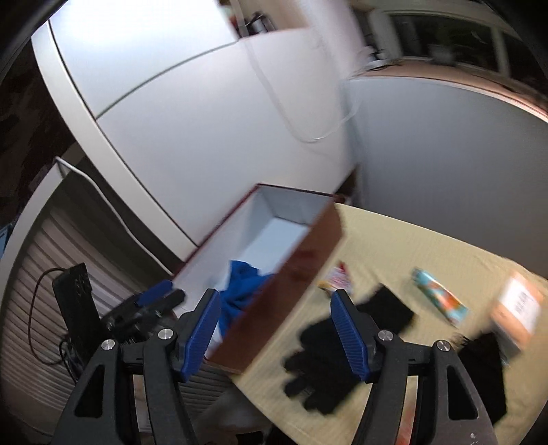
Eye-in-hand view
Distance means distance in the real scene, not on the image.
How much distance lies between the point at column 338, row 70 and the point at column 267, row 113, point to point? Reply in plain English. Measured in 3D, the distance from the point at column 338, row 70 to the point at column 267, row 113 is 33.8 centimeters.
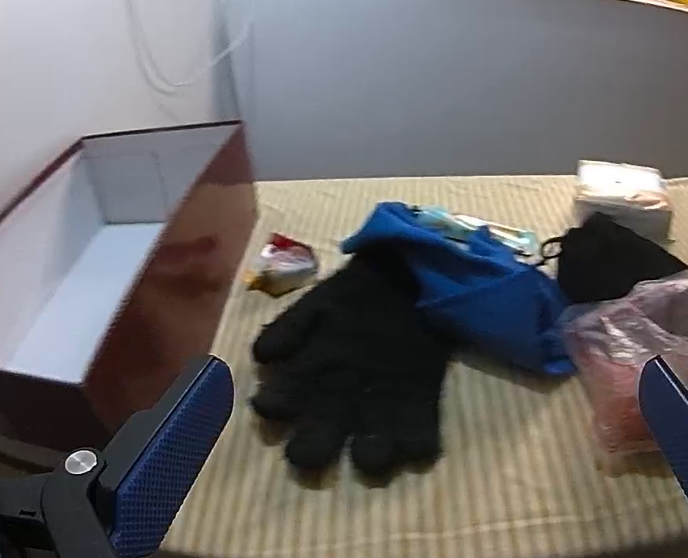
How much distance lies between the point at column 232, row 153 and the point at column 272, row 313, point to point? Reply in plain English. Measured in 3D, the distance from the point at column 232, row 153 to the point at column 272, row 313 is 13.6 centimeters.
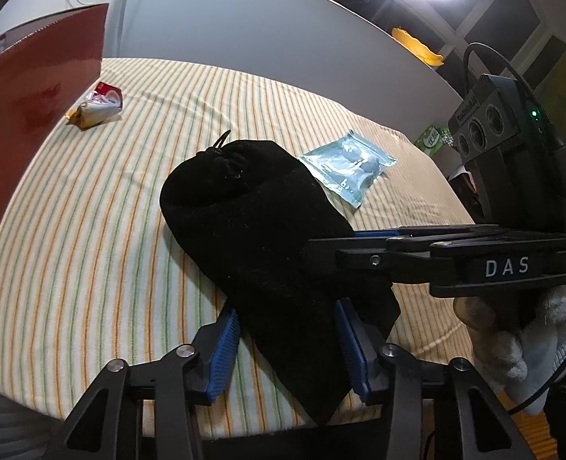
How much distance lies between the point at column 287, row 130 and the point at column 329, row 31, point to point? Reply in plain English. Measured in 3D, the distance from the point at column 287, row 130 to the point at column 329, row 31 is 52.5 centimeters.
